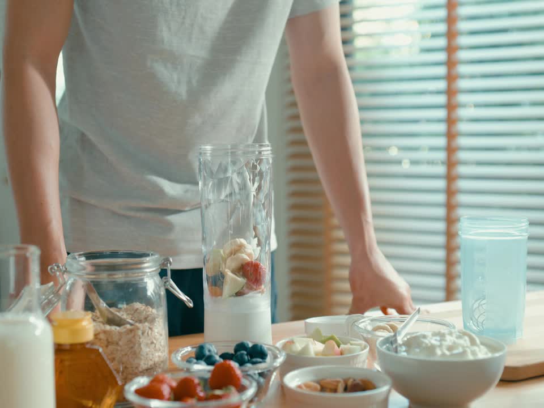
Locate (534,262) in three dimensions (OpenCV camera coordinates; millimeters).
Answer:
(924, 207, 2569)

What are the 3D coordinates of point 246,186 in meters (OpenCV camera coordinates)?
(-0.03, -0.02, 0.98)

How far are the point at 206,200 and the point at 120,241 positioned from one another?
0.37 meters

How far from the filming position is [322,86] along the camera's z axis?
1.54m

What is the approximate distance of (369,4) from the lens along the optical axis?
9.20 feet

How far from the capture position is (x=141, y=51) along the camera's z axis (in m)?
1.27

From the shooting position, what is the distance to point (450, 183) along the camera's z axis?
2.67 metres

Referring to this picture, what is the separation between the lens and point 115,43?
1.27 meters

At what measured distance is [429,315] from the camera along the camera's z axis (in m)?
1.24

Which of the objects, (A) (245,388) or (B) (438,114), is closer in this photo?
(A) (245,388)

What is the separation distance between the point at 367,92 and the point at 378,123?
0.14m

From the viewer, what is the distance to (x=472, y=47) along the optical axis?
8.66ft

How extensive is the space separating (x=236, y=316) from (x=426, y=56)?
2.04 m

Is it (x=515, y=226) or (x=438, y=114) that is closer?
(x=515, y=226)

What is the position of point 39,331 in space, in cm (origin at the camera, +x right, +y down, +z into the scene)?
(-22, 12, 66)

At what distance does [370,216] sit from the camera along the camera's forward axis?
4.79 ft

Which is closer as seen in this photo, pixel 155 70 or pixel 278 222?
pixel 155 70

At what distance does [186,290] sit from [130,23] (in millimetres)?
500

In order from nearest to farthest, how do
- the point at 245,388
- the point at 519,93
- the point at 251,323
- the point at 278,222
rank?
the point at 245,388
the point at 251,323
the point at 519,93
the point at 278,222

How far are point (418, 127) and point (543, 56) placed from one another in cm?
51

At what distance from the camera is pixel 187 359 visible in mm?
810

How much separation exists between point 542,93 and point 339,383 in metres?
2.06

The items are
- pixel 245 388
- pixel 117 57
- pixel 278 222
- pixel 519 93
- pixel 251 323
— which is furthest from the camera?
pixel 278 222
